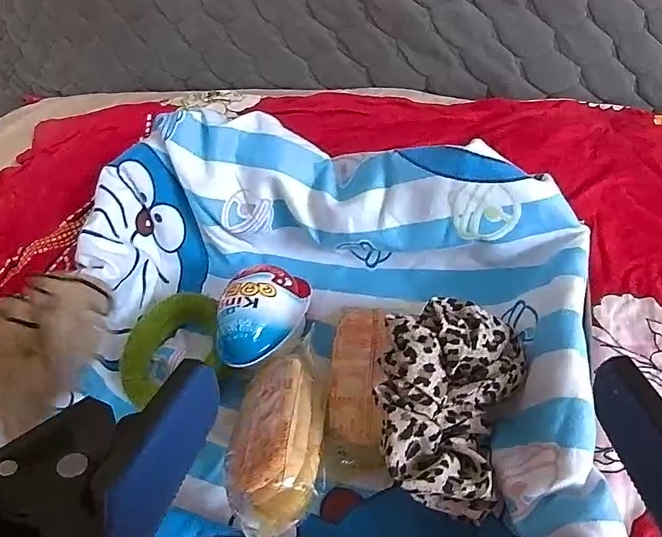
What's the distance to the surface at <637, 153> from the camera position? In inches, please.
=> 12.1 inches.
How long would a straight line from the surface at <242, 474> to the surface at <343, 230> be? In inches, please.
=> 5.8 inches.
Compared with the surface at <242, 474>, is the surface at <343, 230> farther from the camera? (yes/no)
=> Yes.
please estimate depth for the surface at <278, 411>
In inches, please.
=> 7.5 inches.
Find the depth of the surface at <459, 318>. In inches, please.
=> 8.1 inches.
